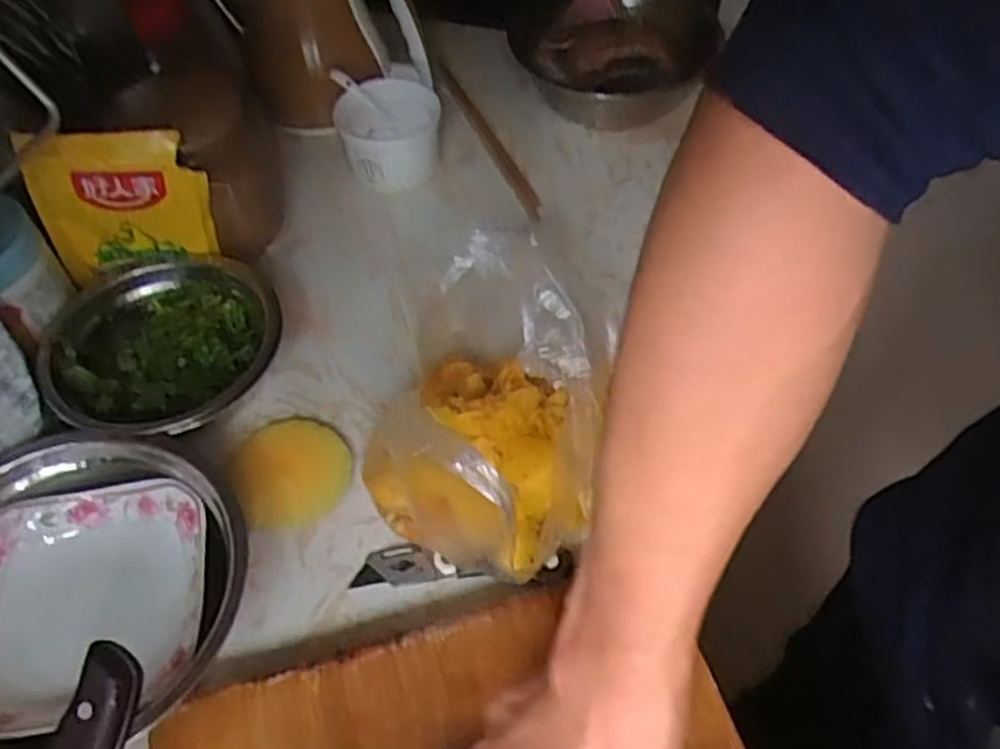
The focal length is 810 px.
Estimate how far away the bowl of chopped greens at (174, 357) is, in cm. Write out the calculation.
Edge pixels: (38, 345), (278, 345)
Actual span ≈ 18.2 cm
Span in pixels = 278 - 38 = 240 px
Depth = focal length * actual span / span in pixels = 810 * 18.2 / 240 = 61.4 cm
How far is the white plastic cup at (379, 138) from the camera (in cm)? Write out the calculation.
Edge pixels: (385, 78), (385, 192)
Actual span ≈ 10.6 cm
Span in pixels = 192 - 78 = 114 px
Depth = focal length * actual span / span in pixels = 810 * 10.6 / 114 = 75.3 cm
